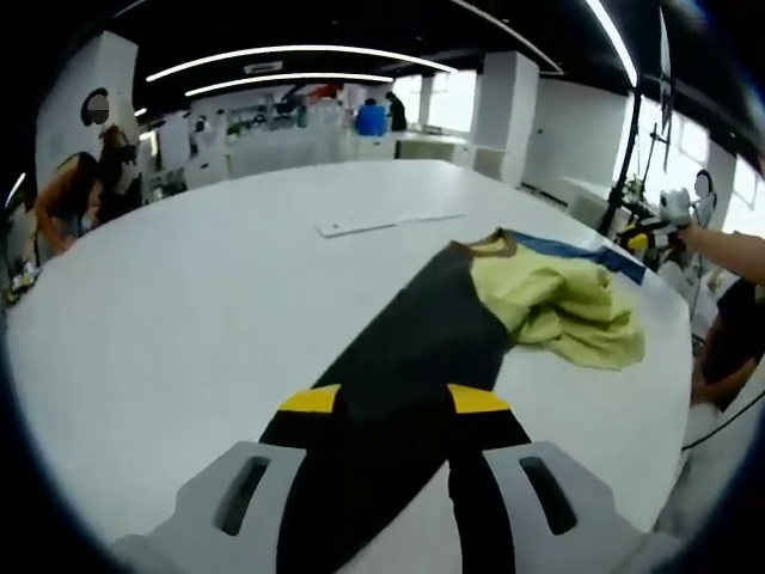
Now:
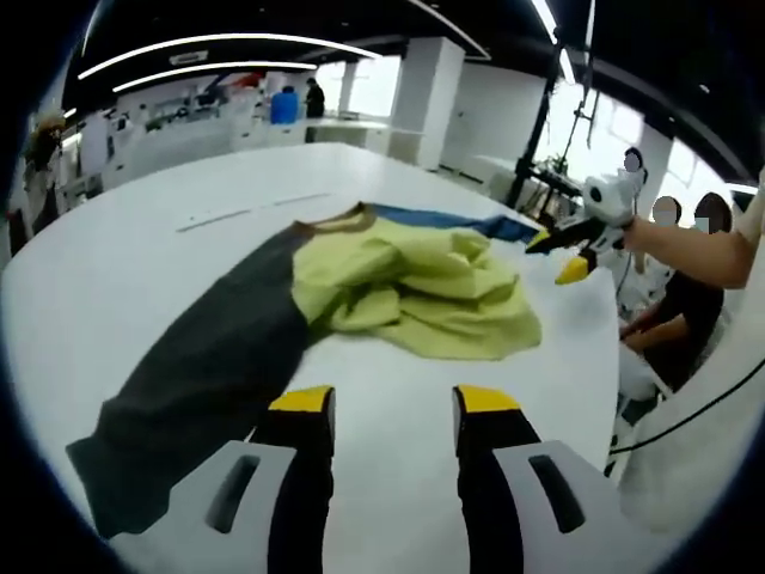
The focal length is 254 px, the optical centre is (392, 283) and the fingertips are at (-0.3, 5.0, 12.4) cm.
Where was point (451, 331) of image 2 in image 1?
[593, 346]
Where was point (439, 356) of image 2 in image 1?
[587, 366]
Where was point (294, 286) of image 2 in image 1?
[489, 304]
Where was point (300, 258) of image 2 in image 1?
[477, 279]
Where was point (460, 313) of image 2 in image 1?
[598, 332]
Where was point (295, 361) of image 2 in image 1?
[496, 367]
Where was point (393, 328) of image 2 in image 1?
[557, 342]
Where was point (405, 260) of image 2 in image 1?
[567, 288]
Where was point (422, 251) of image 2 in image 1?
[580, 283]
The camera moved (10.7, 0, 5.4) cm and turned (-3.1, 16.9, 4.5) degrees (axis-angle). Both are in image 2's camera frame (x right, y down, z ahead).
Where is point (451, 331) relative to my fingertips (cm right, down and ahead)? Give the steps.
Match in image 1: (593, 346)
Lens distortion: too large to triangulate
Depth by eye ≈ 22.0 cm
Right of the camera ≈ 5.2 cm
Down from the camera ≈ 4.3 cm
From the fingertips = (right, down, depth) - fingertips = (5.2, 4.3, 22.0) - (-0.3, 5.0, 12.4) = (5.5, -0.7, 9.6) cm
Would closing now pinch that exact spot? no
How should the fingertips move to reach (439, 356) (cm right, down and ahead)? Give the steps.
Match in image 1: (587, 366)
Lens distortion: too large to triangulate
Depth by eye ≈ 20.5 cm
Right of the camera ≈ 3.9 cm
Down from the camera ≈ 6.2 cm
From the fingertips = (right, down, depth) - fingertips = (3.9, 6.2, 20.5) - (-0.3, 5.0, 12.4) = (4.2, 1.2, 8.1) cm
Would closing now pinch that exact spot? no
